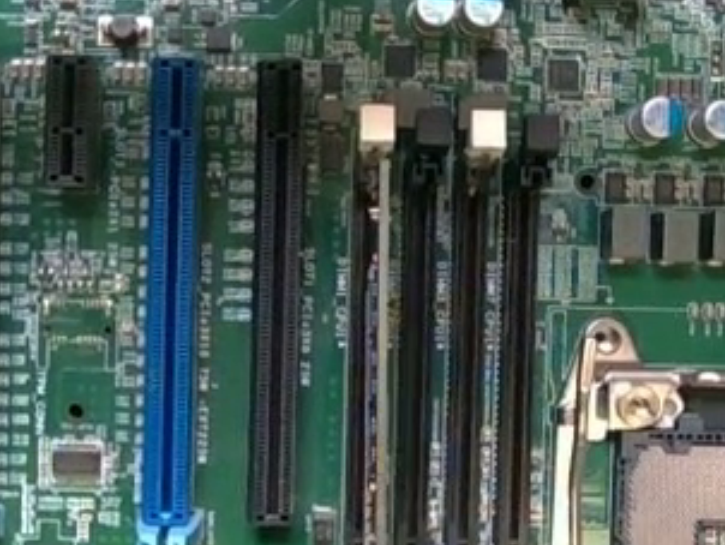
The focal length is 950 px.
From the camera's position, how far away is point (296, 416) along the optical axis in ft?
0.629

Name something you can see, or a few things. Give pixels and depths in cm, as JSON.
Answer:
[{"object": "motherboard", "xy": [90, 404], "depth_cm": 18.8}]

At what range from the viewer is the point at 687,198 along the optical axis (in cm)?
19.9

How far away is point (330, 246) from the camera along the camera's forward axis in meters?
0.192

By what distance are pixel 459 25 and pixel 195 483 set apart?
10.7cm

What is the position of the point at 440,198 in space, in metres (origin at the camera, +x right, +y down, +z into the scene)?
(0.016, -0.015, 0.193)

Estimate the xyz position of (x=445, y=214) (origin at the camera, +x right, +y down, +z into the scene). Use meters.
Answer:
(0.017, -0.012, 0.194)

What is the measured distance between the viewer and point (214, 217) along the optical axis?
19.1 centimetres

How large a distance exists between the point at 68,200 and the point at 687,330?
13.0cm

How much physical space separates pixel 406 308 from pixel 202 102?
0.059m

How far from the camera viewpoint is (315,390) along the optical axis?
7.58 inches

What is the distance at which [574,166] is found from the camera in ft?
0.648

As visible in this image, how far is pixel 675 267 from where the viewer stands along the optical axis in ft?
0.652

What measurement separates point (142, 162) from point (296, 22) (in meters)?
0.042

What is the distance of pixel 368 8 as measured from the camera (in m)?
0.194
